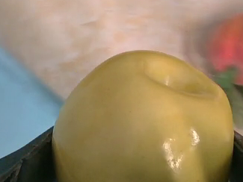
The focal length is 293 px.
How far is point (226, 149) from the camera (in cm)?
10.5
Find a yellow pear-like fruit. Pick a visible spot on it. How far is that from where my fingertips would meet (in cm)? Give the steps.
Where the fingertips would meet: at (142, 134), depth ≈ 14.9 cm
Yellow pear-like fruit: at (144, 148), depth ≈ 8.9 cm
Forward = object depth - fingertip depth = 8.9 - 14.9 = -6.0 cm
Right of the fingertips ≈ 0.0 cm
Down from the fingertips ≈ -0.3 cm
Total distance = √(forward² + right² + down²) = √((-6.0)² + 0.0² + (-0.3)²) = 6.0 cm
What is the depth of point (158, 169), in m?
0.089
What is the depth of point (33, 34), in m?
0.266
